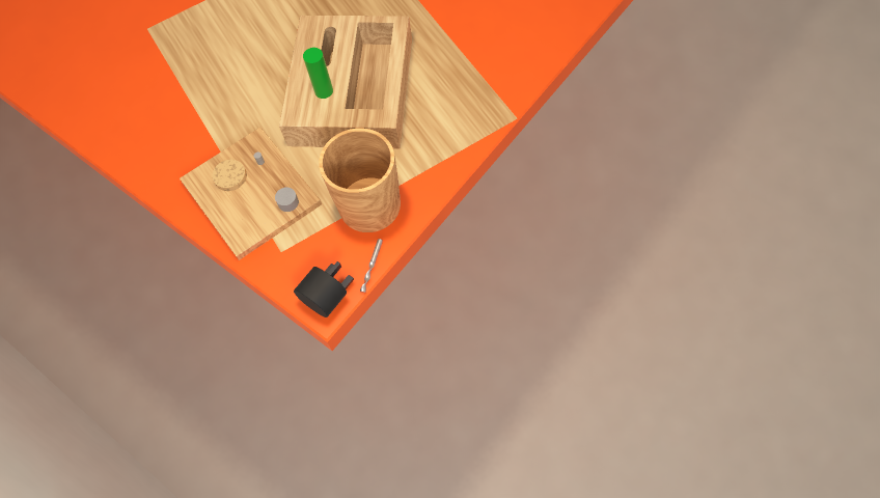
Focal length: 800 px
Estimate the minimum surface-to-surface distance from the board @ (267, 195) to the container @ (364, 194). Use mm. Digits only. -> 18
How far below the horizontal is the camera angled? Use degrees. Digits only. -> 63
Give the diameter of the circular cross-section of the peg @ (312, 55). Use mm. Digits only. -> 20
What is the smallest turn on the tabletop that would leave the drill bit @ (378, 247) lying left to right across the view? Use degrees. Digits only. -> 74
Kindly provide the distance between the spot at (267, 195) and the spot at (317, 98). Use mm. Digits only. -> 116
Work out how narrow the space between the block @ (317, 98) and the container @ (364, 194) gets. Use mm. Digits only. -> 36
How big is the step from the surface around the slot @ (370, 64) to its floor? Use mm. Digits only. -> 36
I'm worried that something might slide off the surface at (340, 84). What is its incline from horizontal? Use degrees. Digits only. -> 0
